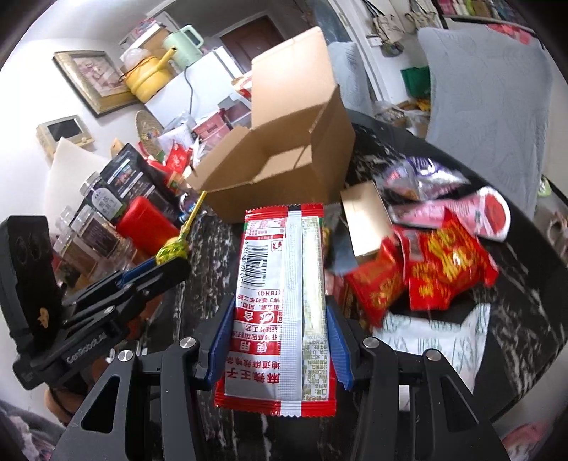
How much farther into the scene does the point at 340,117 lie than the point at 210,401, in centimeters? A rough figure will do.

about 12 centimetres

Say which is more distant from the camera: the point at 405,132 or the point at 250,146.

the point at 250,146

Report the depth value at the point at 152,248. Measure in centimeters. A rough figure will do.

about 42 centimetres

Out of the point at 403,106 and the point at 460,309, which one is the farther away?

the point at 403,106

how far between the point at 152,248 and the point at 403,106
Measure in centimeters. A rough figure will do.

about 229 centimetres

